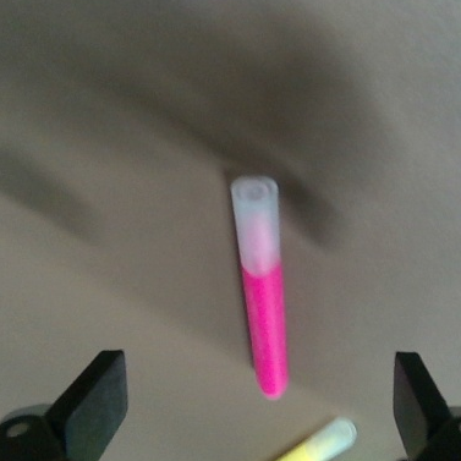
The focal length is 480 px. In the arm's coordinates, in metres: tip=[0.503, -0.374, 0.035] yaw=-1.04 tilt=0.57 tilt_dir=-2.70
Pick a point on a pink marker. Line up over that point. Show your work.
Pink marker: pixel (263, 297)
Going straight down, the gripper lands at: (268, 301)
Offset right in the picture: about -0.002 m
Offset up in the picture: about 0.002 m
Picture right, in the arm's axes = (cos(yaw), sin(yaw)) = (cos(-1.04), sin(-1.04)) = (0.506, -0.862)
Picture up, in the arm's axes = (-sin(yaw), cos(yaw)) = (0.862, 0.506)
Move = offset right * picture right + offset up * picture up = -0.002 * (0.506, -0.862) + 0.002 * (0.862, 0.506) = (0.001, 0.003) m
Goal = tip + move = (0.503, -0.374) + (0.001, 0.003) = (0.504, -0.371) m
Distance to move = sqrt(0.001^2 + 0.003^2) = 0.003 m
Already lined up (within 0.02 m)? 0.003 < 0.02, so yes
